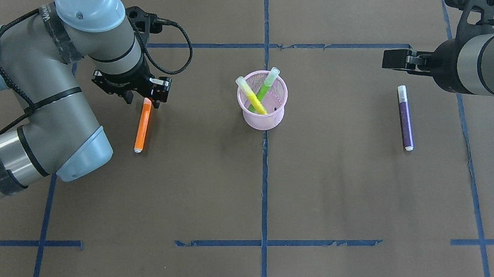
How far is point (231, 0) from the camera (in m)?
0.937
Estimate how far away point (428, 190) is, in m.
0.791
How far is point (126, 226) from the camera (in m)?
0.763
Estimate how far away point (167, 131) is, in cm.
82.8
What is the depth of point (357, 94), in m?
0.859
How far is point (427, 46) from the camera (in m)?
0.900
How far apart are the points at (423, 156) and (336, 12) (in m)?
0.359
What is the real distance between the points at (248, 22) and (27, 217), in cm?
57.1
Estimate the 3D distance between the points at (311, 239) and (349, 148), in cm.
18.6
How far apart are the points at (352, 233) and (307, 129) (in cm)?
21.2
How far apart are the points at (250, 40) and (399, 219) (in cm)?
46.6
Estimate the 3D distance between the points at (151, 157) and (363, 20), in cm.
53.3
